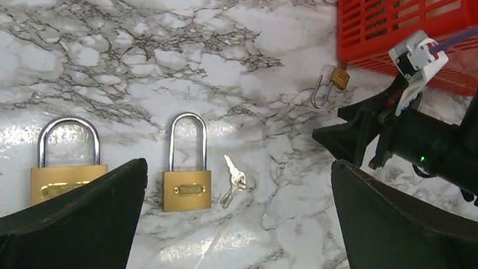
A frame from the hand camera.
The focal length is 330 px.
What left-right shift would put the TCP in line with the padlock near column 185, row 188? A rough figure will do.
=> Left 0.07 m.
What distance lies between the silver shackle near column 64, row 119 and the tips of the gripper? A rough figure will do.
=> About 0.26 m.
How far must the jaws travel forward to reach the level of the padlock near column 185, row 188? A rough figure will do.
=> About 0.10 m.
